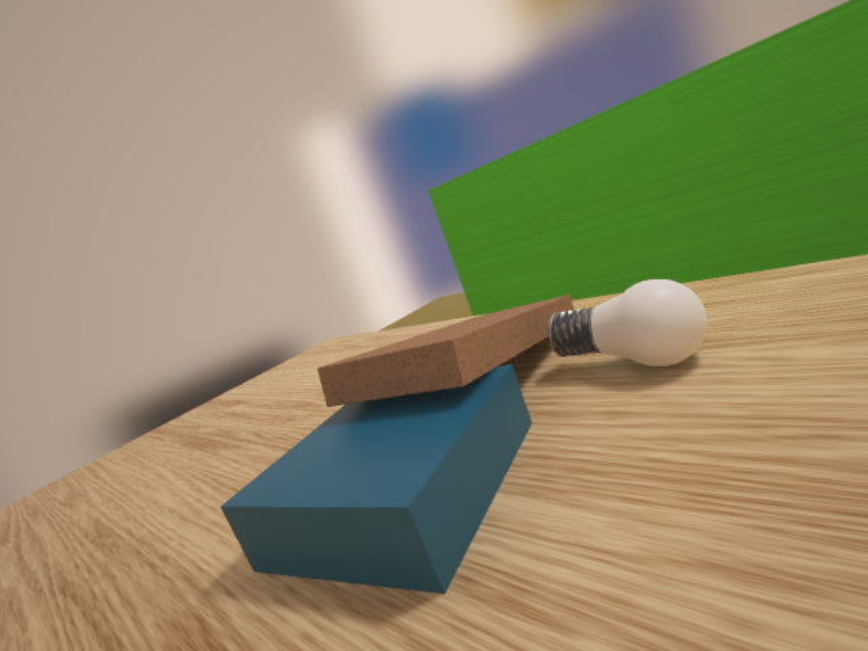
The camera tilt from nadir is 78 deg.
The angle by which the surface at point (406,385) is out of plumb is 12 deg.
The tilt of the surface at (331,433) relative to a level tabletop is 0 deg.
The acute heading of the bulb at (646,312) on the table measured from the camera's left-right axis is 39 deg.
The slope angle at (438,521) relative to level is 90 deg.
